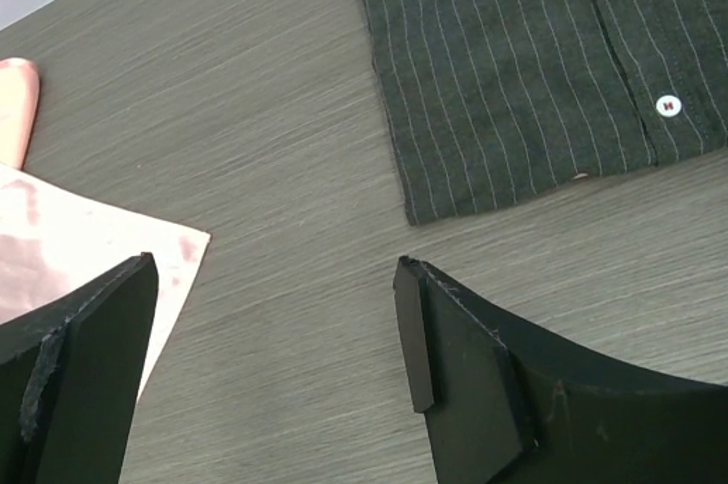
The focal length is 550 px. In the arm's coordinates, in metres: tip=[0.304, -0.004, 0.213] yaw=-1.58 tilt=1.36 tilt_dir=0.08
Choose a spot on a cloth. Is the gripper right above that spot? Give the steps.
Cloth: pixel (552, 11)
Where the gripper would land: (421, 385)
Error right in the picture: about 0.108 m
Error up in the picture: about 0.195 m
Picture right, in the arm's axes = (cos(yaw), sin(yaw)) = (cos(-1.58), sin(-1.58)) = (-0.009, -1.000)
Picture up, in the arm's axes = (-sin(yaw), cos(yaw)) = (1.000, -0.009)
Move = error right * picture right + error up * picture up = 0.108 * (-0.009, -1.000) + 0.195 * (1.000, -0.009) = (0.194, -0.110) m
Target = tip + move = (0.304, -0.004) + (0.194, -0.110) = (0.498, -0.114) m
Distance to move = sqrt(0.194^2 + (-0.110)^2) = 0.223 m
Lined up (within 0.02 m)? 0.223 >= 0.02, so no
